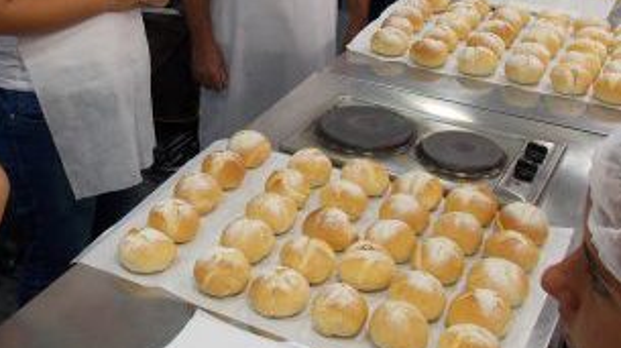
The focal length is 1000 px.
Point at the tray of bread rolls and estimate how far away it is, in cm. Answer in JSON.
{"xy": [349, 261], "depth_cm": 124.0}
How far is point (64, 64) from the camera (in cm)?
171.0
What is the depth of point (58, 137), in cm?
174.3
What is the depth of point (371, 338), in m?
1.15
